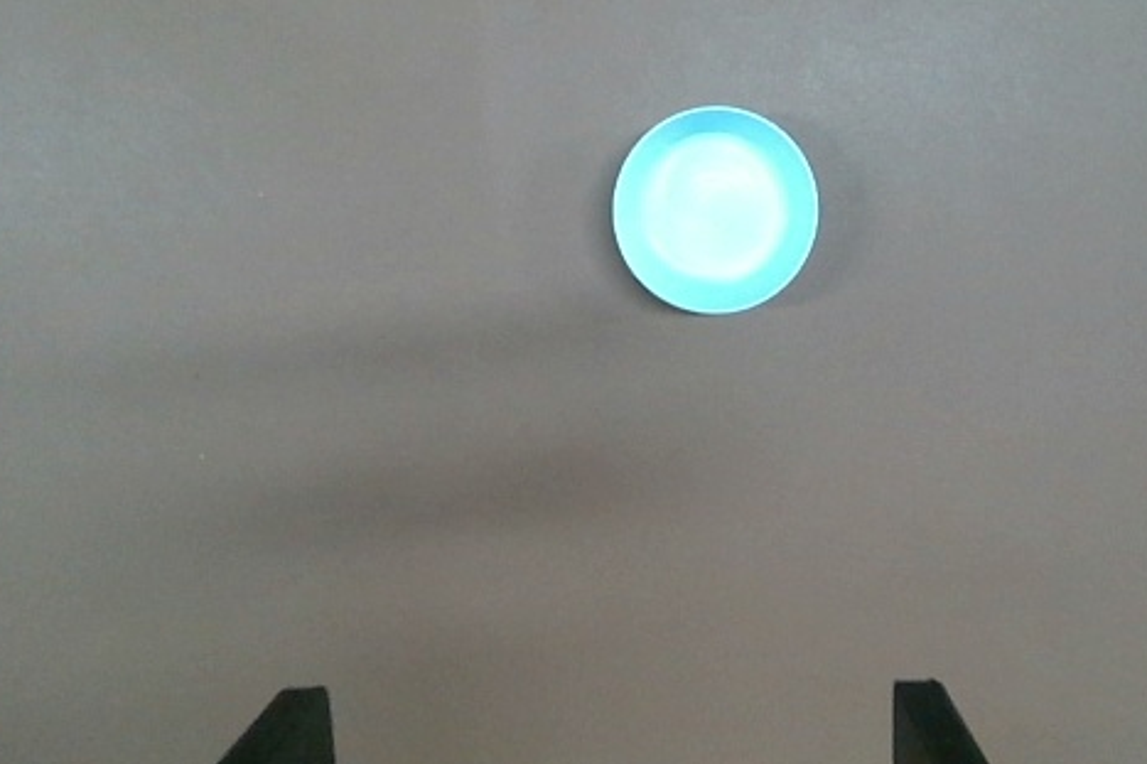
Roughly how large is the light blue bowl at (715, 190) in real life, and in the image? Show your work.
True size ≈ 12.3 cm
Opposite edges: (715, 106), (715, 313)
Size in pixels = 313 - 106 = 207 px
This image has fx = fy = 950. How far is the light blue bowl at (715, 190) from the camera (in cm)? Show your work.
Depth = focal length · true size / size in pixels = 950 · 12.3 / 207 = 56.4 cm
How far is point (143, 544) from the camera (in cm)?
64.1
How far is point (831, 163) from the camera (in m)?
0.59
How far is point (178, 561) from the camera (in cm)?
64.3
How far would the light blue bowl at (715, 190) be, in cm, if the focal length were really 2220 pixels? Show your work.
Depth = focal length · true size / size in pixels = 2220 · 12.3 / 207 = 131.9 cm
